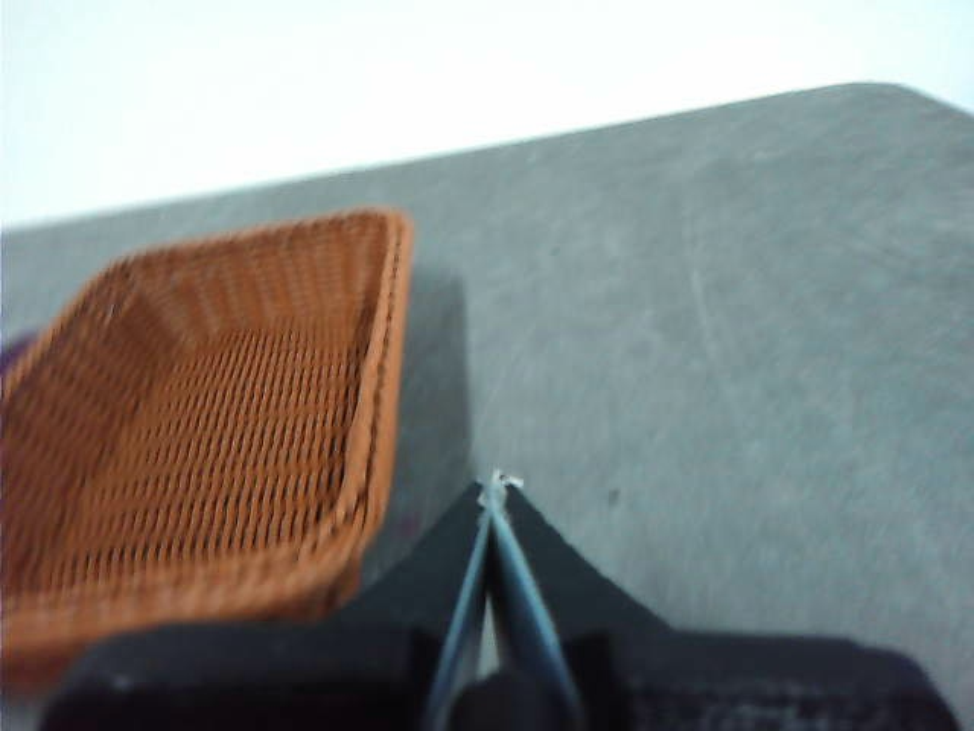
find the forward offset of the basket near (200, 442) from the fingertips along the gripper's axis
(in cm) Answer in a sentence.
The remaining forward travel before the fingers are even with the basket near (200, 442) is 21 cm.

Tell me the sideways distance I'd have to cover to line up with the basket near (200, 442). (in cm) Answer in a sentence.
The horizontal offset in the image from the tool tip to the basket near (200, 442) is 15 cm to the left.

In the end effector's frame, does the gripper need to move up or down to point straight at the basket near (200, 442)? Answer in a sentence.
To aim directly at the basket near (200, 442), the end effector must shift, in its own frame, down.

